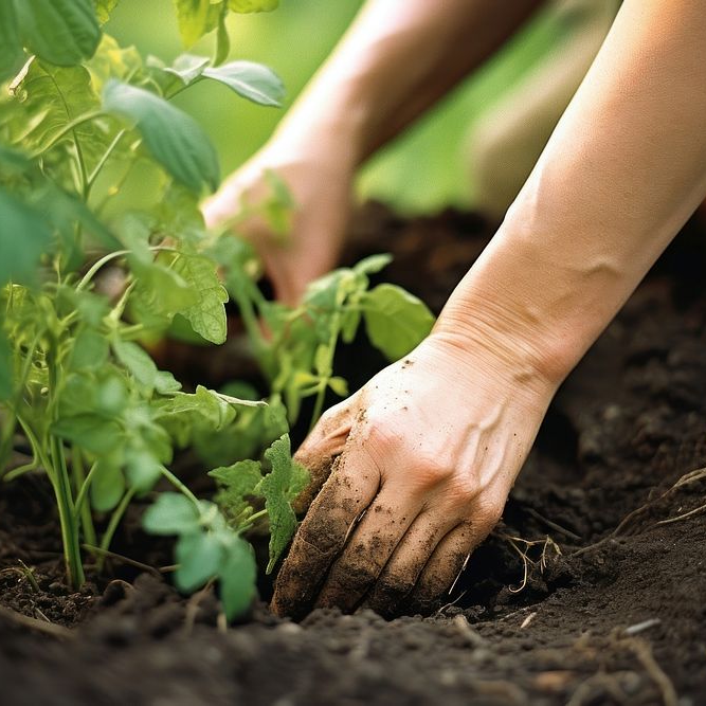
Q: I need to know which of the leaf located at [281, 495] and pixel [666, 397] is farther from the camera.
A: Pixel [666, 397].
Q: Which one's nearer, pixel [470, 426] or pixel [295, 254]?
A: Pixel [470, 426].
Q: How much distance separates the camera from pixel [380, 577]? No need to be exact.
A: 72 centimeters.
